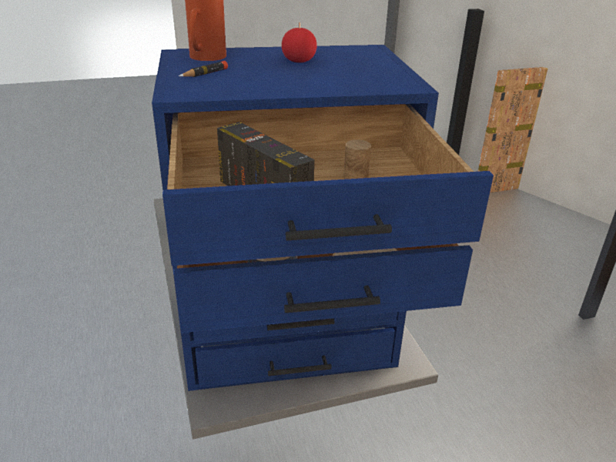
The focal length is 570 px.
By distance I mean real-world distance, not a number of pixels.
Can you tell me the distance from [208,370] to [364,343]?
1.069ft

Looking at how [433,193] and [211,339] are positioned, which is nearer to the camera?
[433,193]

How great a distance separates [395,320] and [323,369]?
0.585ft

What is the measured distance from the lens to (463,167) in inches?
30.76

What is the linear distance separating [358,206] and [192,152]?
385 millimetres

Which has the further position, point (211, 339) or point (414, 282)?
point (211, 339)

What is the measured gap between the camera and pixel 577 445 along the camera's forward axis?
2067mm

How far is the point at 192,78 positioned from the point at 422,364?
30.65 inches

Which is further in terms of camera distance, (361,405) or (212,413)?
(361,405)

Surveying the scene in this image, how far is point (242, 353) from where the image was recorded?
1.141 metres

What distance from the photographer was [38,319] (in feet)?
8.457

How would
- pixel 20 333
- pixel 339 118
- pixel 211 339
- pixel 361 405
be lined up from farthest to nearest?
pixel 20 333 > pixel 361 405 > pixel 211 339 > pixel 339 118

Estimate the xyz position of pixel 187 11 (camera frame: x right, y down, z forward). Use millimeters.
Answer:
(-218, -397, 1029)

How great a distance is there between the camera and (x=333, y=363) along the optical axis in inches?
47.27

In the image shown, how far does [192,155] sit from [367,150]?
0.306m

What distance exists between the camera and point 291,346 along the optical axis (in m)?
1.154

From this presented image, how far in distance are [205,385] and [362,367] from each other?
33.2cm

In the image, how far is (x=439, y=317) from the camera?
8.712 ft

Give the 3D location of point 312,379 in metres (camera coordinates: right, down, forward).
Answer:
(0.009, 0.319, 1.223)

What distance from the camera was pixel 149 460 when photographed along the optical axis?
6.478 feet

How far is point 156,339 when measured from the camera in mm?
2489

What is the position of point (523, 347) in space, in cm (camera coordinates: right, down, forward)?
(95.0, 51.3, 249.7)

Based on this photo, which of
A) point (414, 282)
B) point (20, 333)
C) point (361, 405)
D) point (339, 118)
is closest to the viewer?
point (414, 282)
